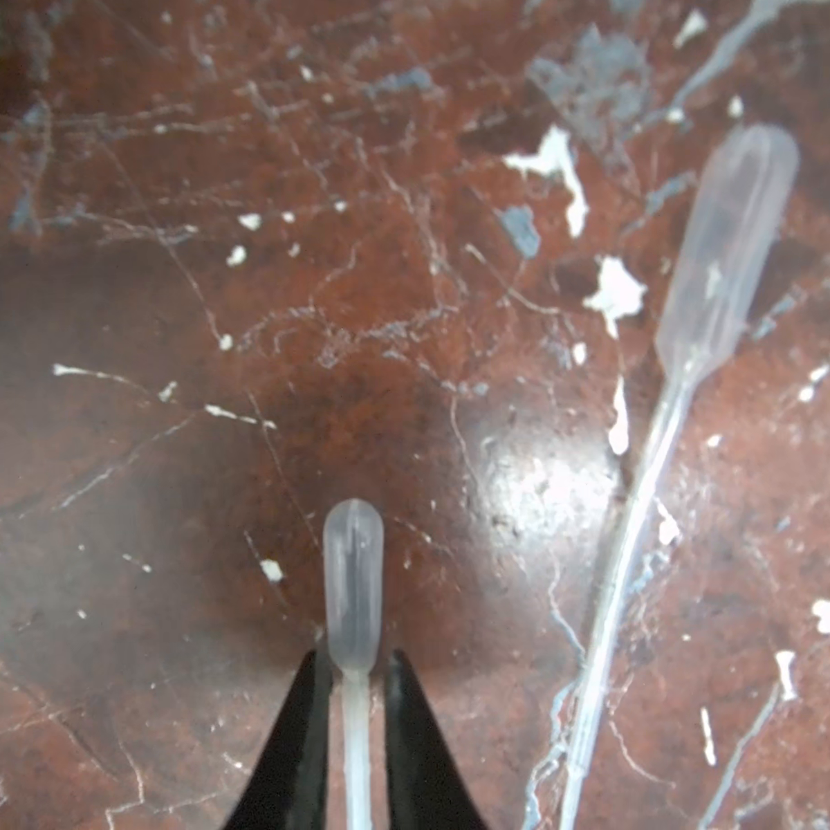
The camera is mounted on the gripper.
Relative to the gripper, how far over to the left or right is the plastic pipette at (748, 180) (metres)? Estimate: 0.067 metres right.
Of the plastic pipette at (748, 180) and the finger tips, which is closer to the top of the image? The plastic pipette at (748, 180) is closer to the top edge than the finger tips.
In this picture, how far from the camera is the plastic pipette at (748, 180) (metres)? 0.078 metres or so.
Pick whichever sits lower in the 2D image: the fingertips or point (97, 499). The fingertips are lower in the 2D image.
